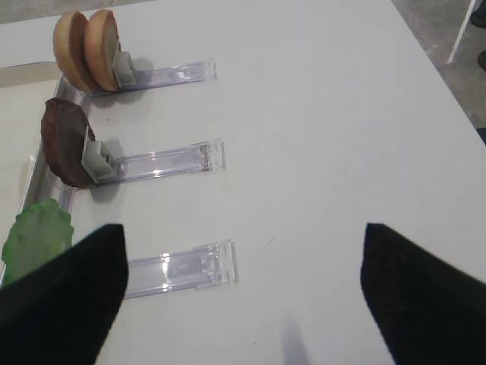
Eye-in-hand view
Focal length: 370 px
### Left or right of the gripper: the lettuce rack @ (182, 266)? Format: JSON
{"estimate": "left"}

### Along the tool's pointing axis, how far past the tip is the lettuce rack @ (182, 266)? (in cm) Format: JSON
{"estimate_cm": 17.7}

